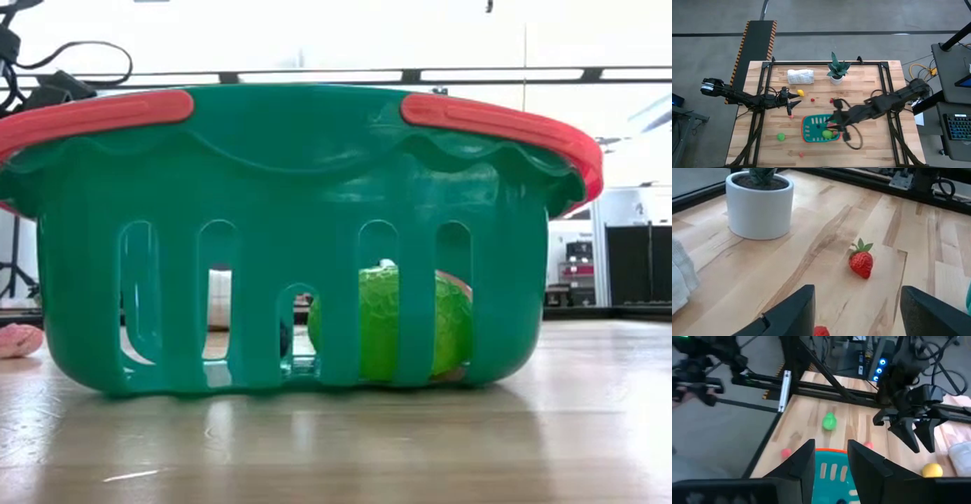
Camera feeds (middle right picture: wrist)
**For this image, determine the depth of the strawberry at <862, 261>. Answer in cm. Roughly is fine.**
Around 37 centimetres.

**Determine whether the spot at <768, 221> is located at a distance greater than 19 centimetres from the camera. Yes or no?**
yes

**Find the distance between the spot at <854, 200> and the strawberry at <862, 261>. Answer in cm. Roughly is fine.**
Roughly 30 centimetres.

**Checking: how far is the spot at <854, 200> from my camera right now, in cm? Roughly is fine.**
Looks like 64 centimetres.

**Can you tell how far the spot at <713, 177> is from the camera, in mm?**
Around 2979 millimetres.

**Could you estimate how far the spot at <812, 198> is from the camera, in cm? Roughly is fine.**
It's 62 centimetres away.

